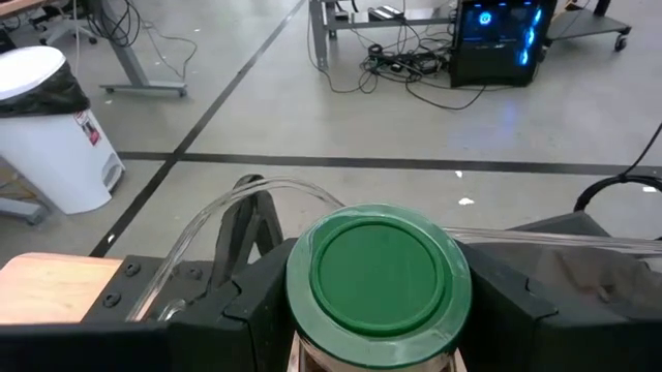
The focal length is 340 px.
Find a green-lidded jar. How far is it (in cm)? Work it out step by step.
Position in the image: (380, 279)
Edge pixels: (287, 288), (470, 288)
Size in pixels = 470 − 287 = 183 px
Real size ≈ 4.4 cm
Depth = focal length × real size / size in pixels = 340 × 4.4 / 183 = 8.2 cm
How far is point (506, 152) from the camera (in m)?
1.50
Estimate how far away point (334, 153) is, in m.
1.62
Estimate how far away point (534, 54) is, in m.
1.84
